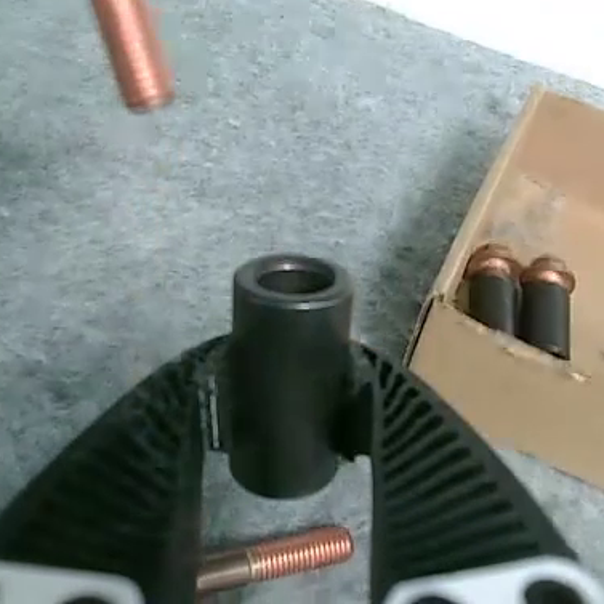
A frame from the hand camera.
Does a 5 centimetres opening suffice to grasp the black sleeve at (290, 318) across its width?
Yep.
